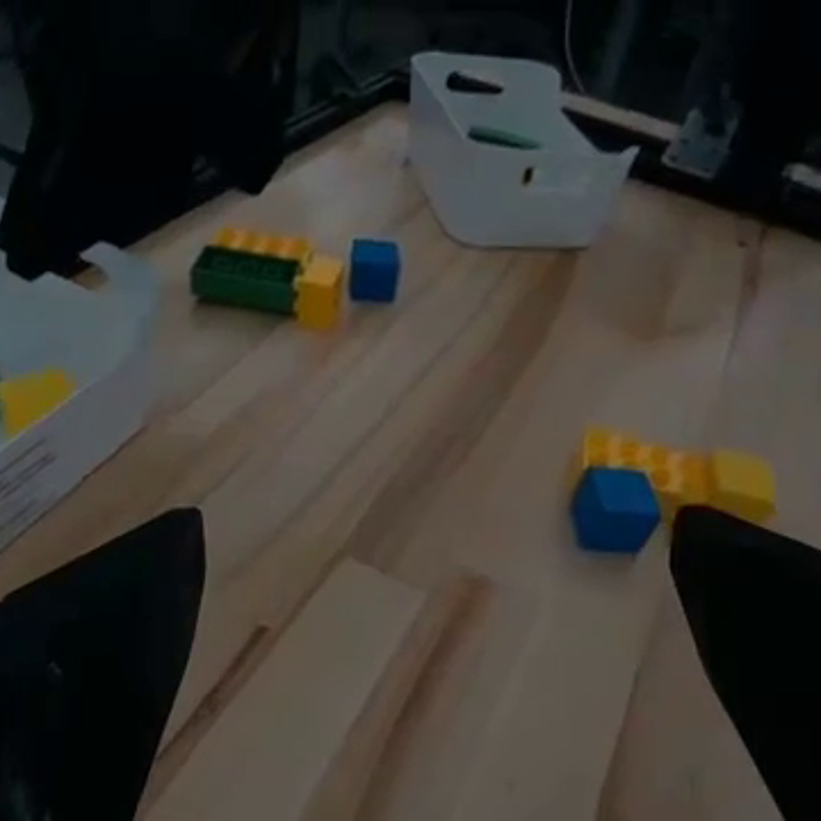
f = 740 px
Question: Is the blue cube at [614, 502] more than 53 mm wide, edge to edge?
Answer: No

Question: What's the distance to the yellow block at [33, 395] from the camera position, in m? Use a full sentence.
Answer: In this image, the depth of the yellow block at [33, 395] is roughly 0.336 m.

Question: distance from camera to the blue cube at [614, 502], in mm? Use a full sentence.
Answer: In this image, the depth of the blue cube at [614, 502] is roughly 343 mm.

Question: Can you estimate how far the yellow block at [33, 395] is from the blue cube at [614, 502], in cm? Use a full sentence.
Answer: The vector from the blue cube at [614, 502] to the yellow block at [33, 395] has a length of 27.2 cm.

